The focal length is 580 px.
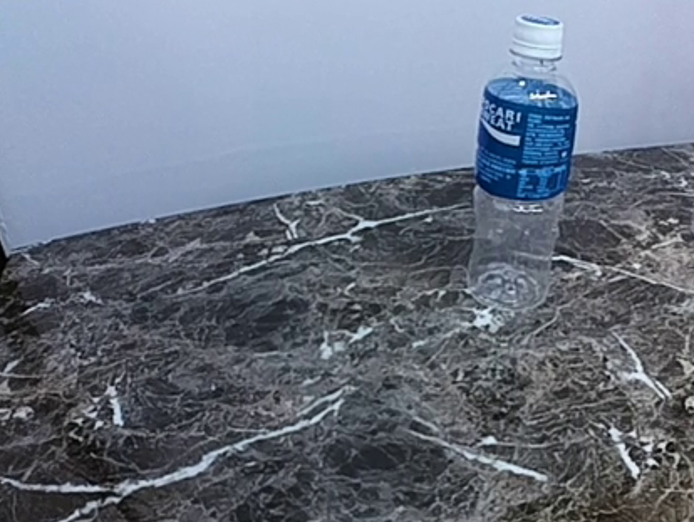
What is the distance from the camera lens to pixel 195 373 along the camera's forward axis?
375 millimetres

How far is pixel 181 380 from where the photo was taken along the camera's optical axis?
1.209 ft

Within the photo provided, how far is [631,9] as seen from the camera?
598 millimetres

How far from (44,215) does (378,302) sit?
0.376 m

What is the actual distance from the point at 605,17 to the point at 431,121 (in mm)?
255

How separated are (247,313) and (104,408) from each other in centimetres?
12.9

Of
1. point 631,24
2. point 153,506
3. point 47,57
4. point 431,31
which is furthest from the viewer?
point 631,24

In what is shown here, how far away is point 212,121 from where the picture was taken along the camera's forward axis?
55.6 cm

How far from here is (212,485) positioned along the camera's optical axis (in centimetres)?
29.8

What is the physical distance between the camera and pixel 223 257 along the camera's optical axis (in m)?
0.489

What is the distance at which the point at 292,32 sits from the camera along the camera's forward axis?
1.737ft

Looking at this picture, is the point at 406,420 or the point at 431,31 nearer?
the point at 406,420

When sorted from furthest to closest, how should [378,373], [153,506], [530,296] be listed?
1. [530,296]
2. [378,373]
3. [153,506]

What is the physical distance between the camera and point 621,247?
0.476 meters

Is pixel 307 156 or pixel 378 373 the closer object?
pixel 378 373

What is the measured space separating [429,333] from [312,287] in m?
0.104

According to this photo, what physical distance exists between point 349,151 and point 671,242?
0.344m

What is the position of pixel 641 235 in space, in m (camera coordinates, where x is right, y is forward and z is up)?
(0.275, 0.491, 0.025)

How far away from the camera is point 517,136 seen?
0.333 metres

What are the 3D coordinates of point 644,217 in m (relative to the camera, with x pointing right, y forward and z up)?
(0.295, 0.519, 0.045)

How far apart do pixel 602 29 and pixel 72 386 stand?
66.0 cm

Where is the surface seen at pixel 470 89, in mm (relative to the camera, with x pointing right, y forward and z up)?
(134, 609, 190)

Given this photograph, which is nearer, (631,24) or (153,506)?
(153,506)
